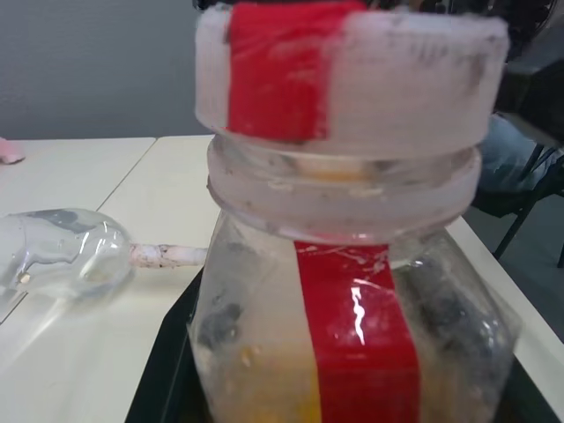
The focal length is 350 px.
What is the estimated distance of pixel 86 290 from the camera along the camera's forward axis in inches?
9.46

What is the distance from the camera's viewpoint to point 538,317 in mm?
242

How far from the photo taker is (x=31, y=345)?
0.735ft

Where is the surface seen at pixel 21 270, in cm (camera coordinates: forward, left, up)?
(22.2, 17.0, -3.8)

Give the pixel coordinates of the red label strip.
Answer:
(356, 345)

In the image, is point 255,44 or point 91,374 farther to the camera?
point 91,374

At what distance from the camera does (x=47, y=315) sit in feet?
0.797

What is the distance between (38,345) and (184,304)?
0.721ft

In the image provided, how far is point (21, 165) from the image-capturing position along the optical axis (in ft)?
1.586

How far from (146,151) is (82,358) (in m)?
0.363

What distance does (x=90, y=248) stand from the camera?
9.17 inches

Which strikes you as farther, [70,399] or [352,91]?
[70,399]

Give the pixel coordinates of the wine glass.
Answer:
(66, 250)

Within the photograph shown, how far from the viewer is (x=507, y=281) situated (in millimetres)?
274

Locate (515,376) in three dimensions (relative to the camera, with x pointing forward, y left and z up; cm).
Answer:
(6.4, -4.4, -3.1)

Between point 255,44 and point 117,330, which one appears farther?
point 117,330

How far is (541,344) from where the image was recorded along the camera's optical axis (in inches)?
8.82

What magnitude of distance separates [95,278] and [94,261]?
13 millimetres

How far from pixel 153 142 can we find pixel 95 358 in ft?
1.340
